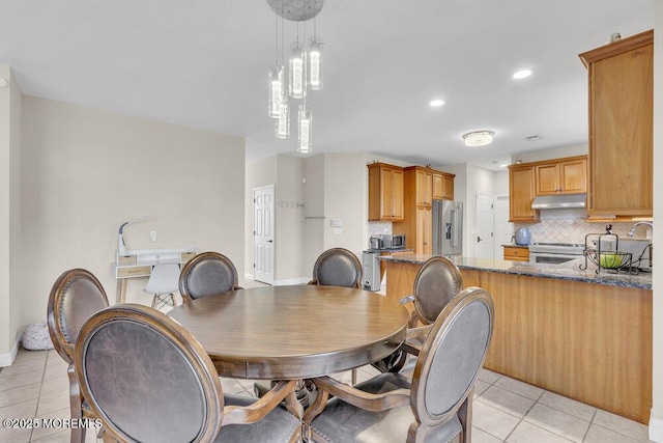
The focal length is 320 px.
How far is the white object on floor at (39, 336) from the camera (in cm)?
308.6
